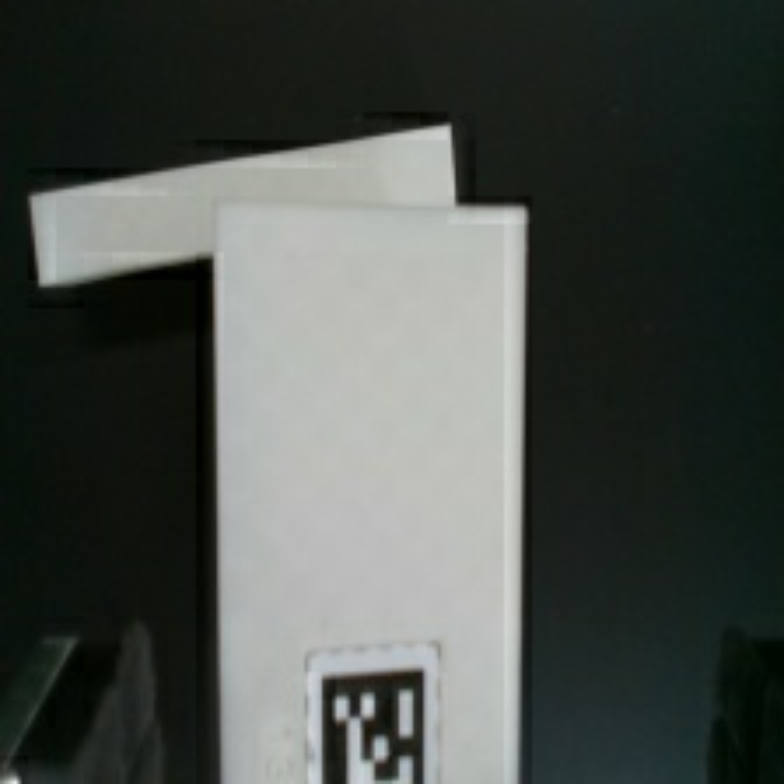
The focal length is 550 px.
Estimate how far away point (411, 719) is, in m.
0.11
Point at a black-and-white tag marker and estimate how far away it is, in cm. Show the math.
Position in the image: (372, 712)
Edge pixels: (309, 714), (435, 714)
Size in pixels = 435 - 309 = 126 px
Actual size ≈ 2.4 cm
Depth = focal length × actual size / size in pixels = 550 × 2.4 / 126 = 10.5 cm
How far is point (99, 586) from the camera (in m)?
0.26
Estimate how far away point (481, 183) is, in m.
0.27
